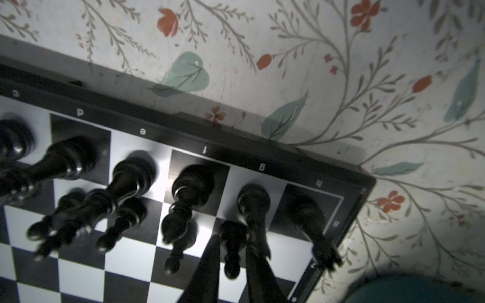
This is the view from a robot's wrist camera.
L/R offset from the jaws to the board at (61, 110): Left 8.5 centimetres.
the board depth value: 8.5 centimetres.
wrist frame vert delta from the gripper axis to the board: Up 6.5 centimetres.
